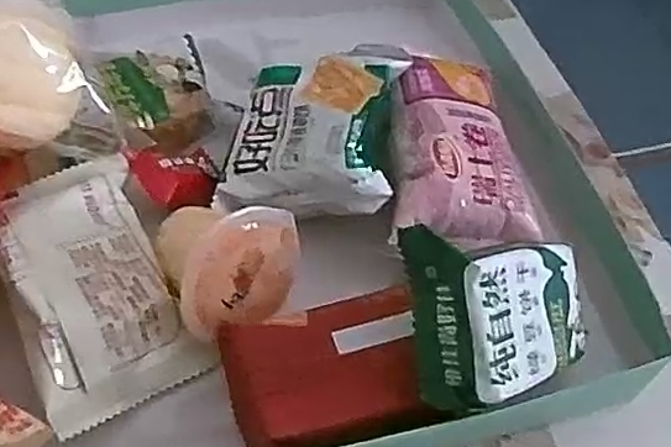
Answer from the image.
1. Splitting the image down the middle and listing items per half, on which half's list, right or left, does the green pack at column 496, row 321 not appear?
Left.
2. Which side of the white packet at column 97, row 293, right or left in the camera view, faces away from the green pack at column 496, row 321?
Left.
